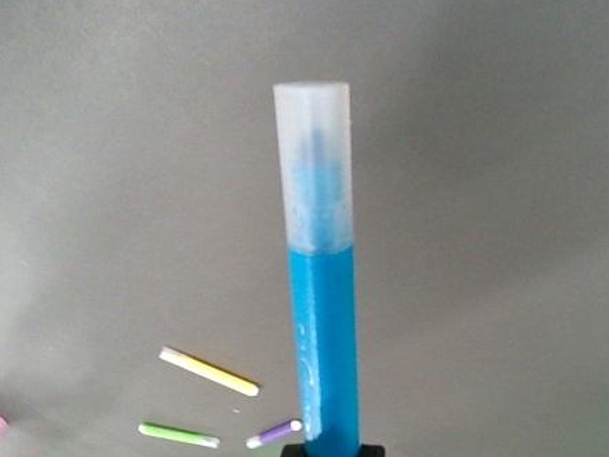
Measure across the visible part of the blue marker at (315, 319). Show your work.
Actual size ≈ 1.4 cm
Opposite edges: (294, 320), (353, 318)
Size in pixels = sqrt((353 - 294)^2 + (320 - 318)^2) = 59 px
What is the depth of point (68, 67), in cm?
39.5
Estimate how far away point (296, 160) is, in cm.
11.1
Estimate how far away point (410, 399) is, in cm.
67.4
